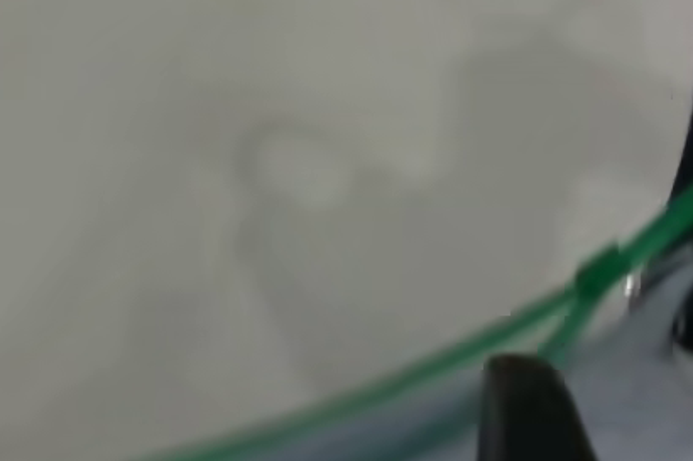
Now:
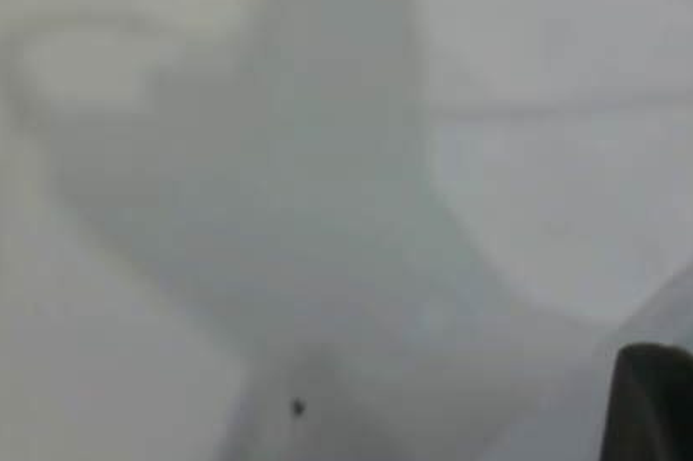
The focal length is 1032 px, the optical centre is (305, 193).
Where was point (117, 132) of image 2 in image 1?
[266, 259]
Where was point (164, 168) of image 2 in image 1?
[293, 295]
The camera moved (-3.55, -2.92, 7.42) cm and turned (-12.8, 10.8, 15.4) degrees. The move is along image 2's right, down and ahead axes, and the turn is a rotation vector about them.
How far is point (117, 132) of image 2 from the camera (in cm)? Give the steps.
Same point in image 1: (266, 259)
Lens distortion: small
With the camera's turn undone = (266, 259) rotated by (12.8, -10.8, -15.4) degrees = (56, 63)
Disparity in y = 63 - 132 = -69 px
Pixels from centre = 63 - 193 = -130 px
Depth = (focal length * move down - pixels from centre * move ahead) / disparity = (1032 * (-2.92) - (-130) * 7.42) / (-69) = (-3013.44 - (-964.6)) / (-69) = -2048.84 / (-69) = 29.7 cm
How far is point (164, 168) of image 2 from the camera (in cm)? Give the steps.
Same point in image 1: (293, 295)
Lens distortion: small
With the camera's turn undone = (293, 295) rotated by (12.8, -10.8, -15.4) degrees = (94, 91)
Disparity in y = 91 - 168 = -77 px
Pixels from centre = 91 - 193 = -102 px
Depth = (focal length * move down - pixels from centre * move ahead) / disparity = (1032 * (-2.92) - (-102) * 7.42) / (-77) = (-3013.44 - (-756.84)) / (-77) = -2256.6 / (-77) = 29.3 cm
